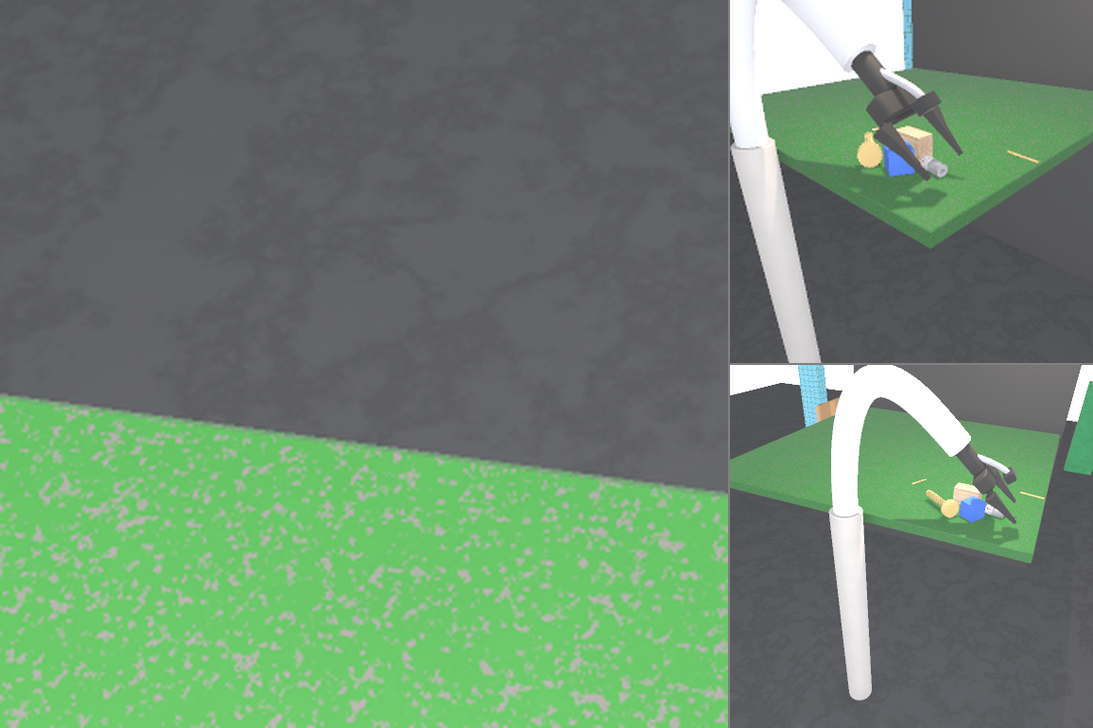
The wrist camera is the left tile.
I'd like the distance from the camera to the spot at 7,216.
1.39 metres
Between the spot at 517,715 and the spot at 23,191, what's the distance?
1.32 metres
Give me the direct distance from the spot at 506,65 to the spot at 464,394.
0.40 metres
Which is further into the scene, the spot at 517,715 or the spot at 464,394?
the spot at 464,394
